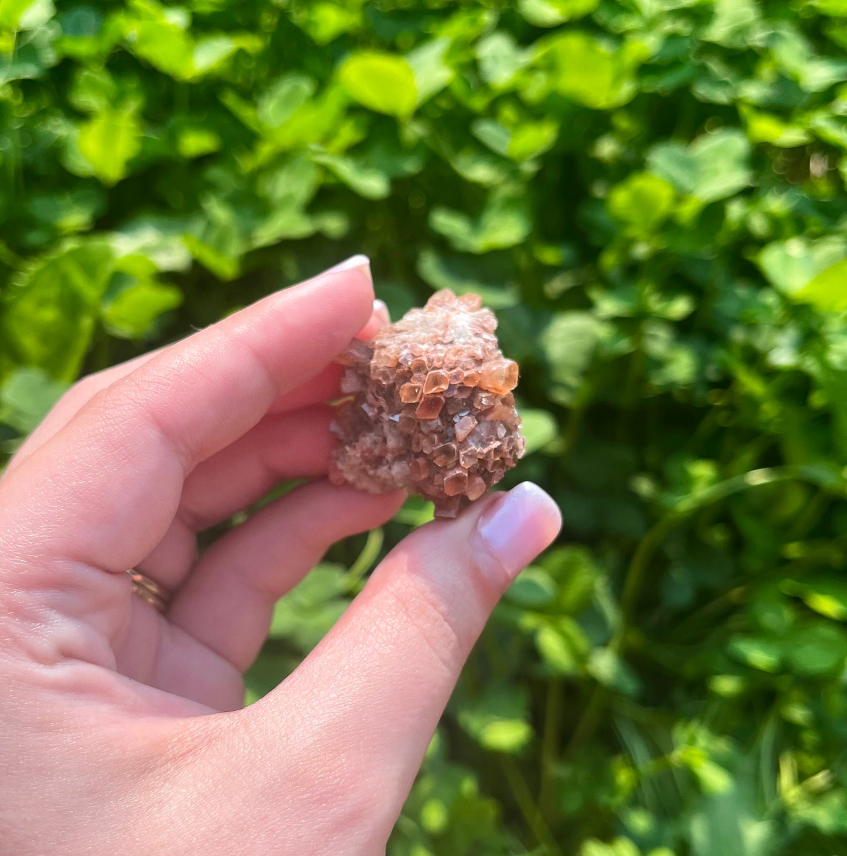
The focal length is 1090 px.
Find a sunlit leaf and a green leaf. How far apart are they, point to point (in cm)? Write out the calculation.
Sunlit leaf: at (380, 82), depth ~ 51.7 cm
Green leaf: at (586, 70), depth ~ 52.2 cm
Difference across the image ~ 9.8 cm
Depth difference = 52.2 - 51.7 = 0.5 cm
Straight-line distance = sqrt(difference across the image**2 + depth difference**2) = sqrt(9.8**2 + 0.5**2) = 9.8 cm
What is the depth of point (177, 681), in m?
0.460
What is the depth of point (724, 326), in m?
0.566
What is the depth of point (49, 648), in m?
0.381
